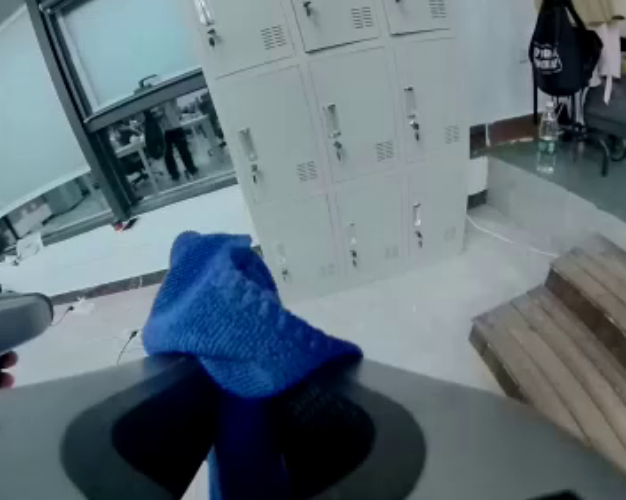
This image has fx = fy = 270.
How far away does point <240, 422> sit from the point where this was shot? 9.2cm, roughly.
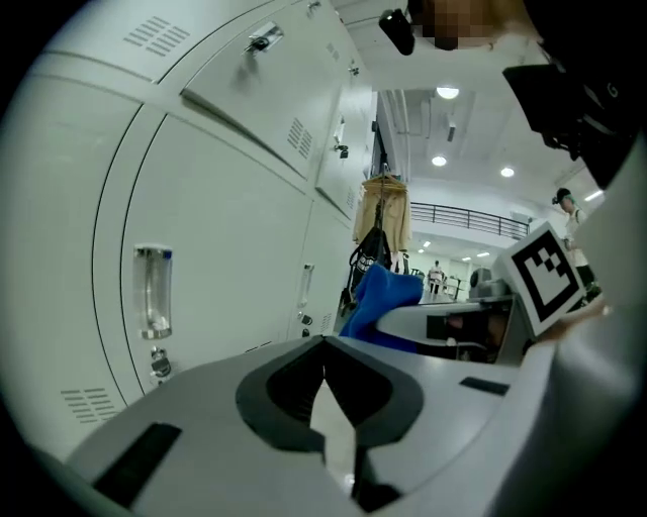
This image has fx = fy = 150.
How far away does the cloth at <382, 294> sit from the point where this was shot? 13.0cm, roughly.
